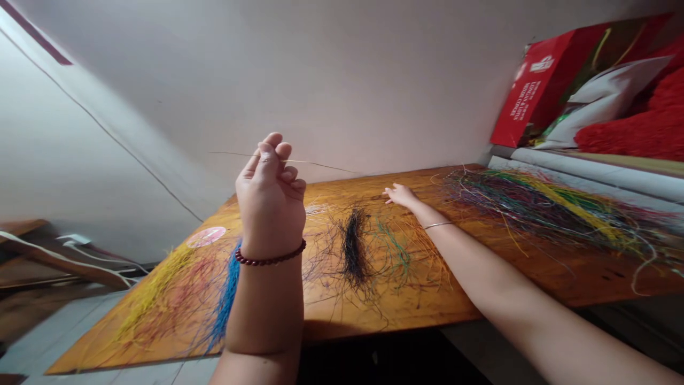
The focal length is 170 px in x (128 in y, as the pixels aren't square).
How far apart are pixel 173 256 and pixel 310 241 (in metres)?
0.38

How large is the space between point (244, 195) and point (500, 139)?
98.4cm

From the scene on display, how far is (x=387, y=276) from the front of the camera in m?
0.35

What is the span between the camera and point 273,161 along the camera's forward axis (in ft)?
0.56

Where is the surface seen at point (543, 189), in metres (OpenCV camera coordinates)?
(0.530, -0.019, 0.453)

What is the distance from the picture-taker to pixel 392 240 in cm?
43.8

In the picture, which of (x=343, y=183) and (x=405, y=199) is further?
(x=343, y=183)

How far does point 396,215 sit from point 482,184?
30.0 cm

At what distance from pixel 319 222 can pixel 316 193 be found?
23.5cm

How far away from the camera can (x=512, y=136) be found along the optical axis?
66.4cm

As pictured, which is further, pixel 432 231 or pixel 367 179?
pixel 367 179

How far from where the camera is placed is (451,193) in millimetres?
604

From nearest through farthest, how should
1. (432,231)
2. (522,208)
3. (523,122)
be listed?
(432,231) < (522,208) < (523,122)

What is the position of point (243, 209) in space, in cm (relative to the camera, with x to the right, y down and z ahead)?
(-9.5, 1.8, 15.5)

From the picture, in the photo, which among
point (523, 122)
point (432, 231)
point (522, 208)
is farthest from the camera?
point (523, 122)

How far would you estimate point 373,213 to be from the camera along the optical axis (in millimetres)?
557

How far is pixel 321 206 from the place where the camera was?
0.61 m

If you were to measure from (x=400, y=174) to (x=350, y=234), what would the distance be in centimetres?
50.8

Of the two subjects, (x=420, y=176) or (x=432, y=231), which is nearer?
(x=432, y=231)

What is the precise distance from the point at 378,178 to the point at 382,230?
0.40 m

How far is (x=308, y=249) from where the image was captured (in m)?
0.44

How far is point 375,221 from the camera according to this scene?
51.7cm

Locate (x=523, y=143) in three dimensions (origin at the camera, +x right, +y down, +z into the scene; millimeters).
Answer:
(678, -262, 645)
